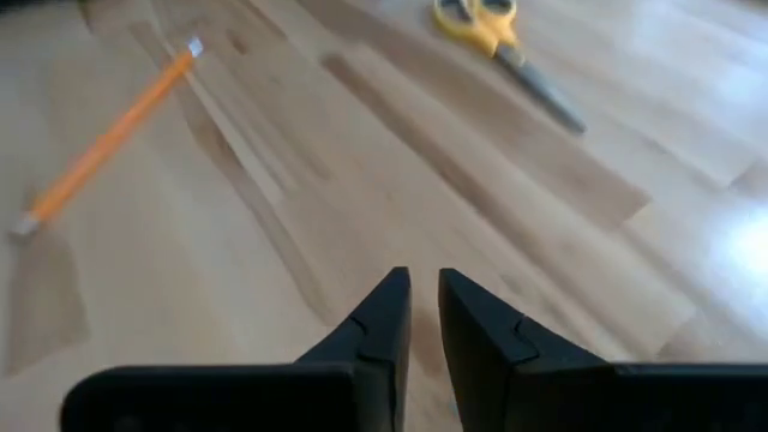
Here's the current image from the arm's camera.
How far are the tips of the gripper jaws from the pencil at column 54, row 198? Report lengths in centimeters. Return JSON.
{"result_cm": 21.7}

